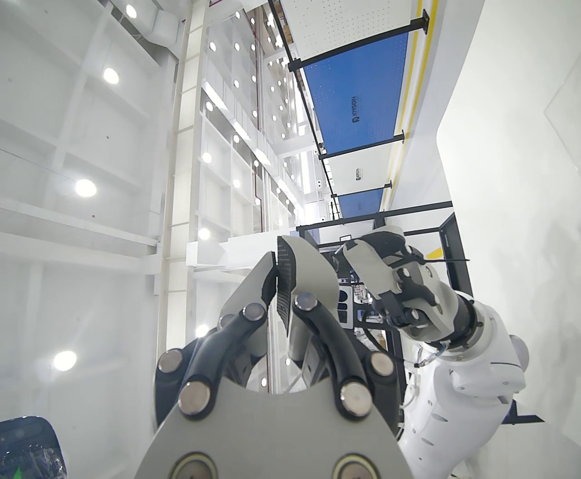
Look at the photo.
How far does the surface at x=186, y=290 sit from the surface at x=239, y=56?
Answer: 503 centimetres
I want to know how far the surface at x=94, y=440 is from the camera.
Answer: 199 centimetres
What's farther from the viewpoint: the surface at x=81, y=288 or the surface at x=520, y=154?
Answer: The surface at x=81, y=288
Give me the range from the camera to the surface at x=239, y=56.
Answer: 464 centimetres
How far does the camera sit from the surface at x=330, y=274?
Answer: 10 centimetres
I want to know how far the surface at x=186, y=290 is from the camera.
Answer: 267 centimetres
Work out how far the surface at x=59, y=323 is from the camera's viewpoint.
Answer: 196 centimetres
